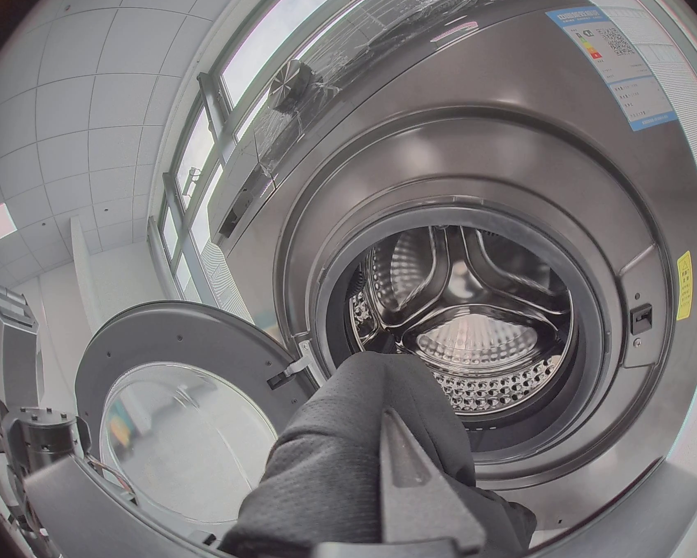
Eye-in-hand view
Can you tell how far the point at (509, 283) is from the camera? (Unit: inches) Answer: 14.3
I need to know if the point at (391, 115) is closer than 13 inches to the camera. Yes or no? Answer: yes
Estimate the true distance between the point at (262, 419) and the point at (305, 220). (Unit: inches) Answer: 10.8
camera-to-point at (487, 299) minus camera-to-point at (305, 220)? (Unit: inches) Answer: 6.5
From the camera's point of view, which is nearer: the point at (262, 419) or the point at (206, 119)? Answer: point at (262, 419)
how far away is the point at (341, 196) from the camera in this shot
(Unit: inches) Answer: 8.0
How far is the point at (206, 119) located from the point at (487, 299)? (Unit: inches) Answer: 90.9
